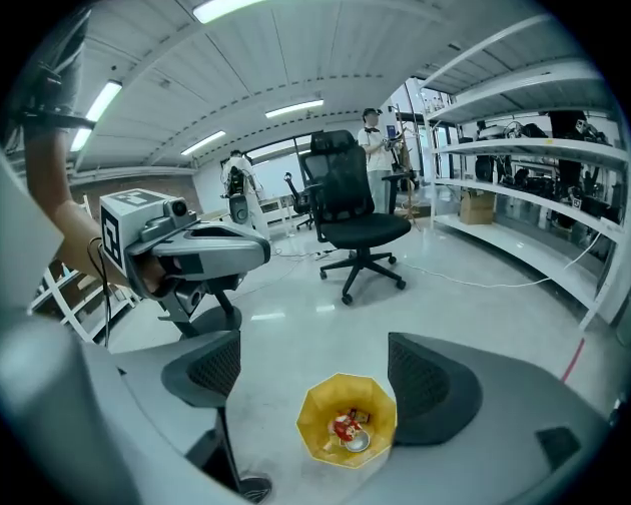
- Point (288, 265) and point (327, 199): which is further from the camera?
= point (288, 265)
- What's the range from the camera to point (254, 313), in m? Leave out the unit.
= 1.19
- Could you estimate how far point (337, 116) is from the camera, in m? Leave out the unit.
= 3.95
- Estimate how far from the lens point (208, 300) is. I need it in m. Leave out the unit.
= 1.47
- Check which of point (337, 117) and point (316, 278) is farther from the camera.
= point (337, 117)
